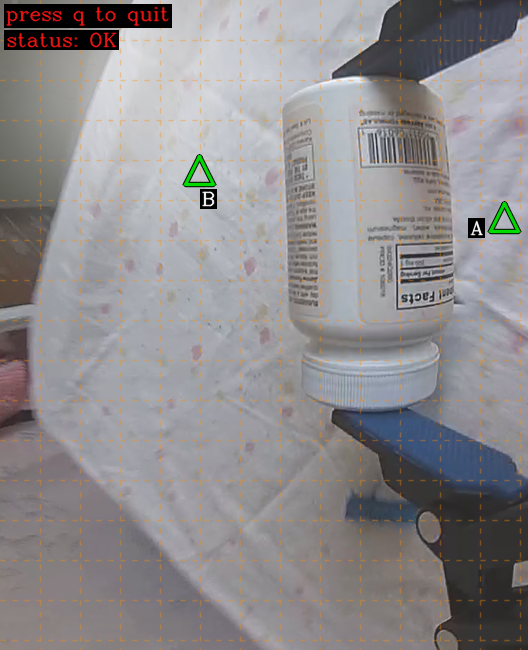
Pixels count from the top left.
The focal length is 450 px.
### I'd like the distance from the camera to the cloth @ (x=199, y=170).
around 24.4 centimetres

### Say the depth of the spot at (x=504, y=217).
around 16.1 centimetres

